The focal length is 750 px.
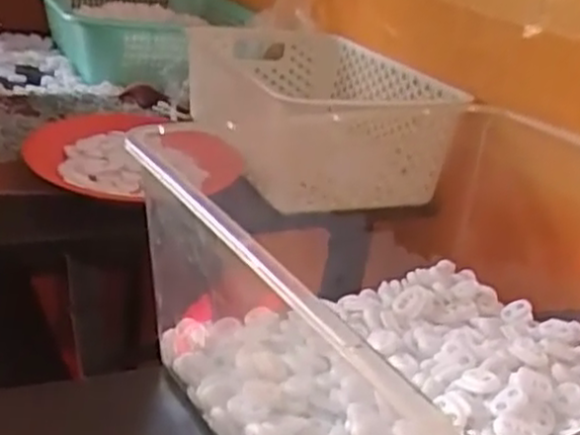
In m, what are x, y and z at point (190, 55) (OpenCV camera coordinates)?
(-0.123, -0.199, 0.924)

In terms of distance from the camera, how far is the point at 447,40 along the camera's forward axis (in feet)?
3.416

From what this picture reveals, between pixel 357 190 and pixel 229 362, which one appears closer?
pixel 229 362

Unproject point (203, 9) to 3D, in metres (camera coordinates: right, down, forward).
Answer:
(-0.142, -0.341, 1.227)

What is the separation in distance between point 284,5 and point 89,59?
26.8 cm

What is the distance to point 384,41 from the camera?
1.032 meters

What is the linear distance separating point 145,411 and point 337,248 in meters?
0.330

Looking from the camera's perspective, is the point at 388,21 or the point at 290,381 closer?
the point at 290,381

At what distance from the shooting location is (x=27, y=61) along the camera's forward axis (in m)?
1.041

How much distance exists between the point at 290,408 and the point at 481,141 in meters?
0.274

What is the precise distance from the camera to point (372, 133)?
68.6 cm

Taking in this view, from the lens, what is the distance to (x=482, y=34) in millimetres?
1040

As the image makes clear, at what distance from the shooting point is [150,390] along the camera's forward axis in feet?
1.405

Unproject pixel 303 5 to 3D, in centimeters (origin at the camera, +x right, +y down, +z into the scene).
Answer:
(1.8, -27.8, 98.5)

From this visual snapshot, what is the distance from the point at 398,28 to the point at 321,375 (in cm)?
68.6

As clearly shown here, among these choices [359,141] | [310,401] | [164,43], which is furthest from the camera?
[164,43]

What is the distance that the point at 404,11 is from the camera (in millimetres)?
986

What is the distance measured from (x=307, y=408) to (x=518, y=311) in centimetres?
19.1

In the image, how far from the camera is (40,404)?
0.422 metres

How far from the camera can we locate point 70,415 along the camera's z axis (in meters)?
0.421

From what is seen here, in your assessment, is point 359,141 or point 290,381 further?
point 359,141

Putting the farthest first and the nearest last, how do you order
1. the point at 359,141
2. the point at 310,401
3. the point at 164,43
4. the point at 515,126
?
the point at 164,43 → the point at 359,141 → the point at 515,126 → the point at 310,401

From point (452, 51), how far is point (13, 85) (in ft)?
1.936
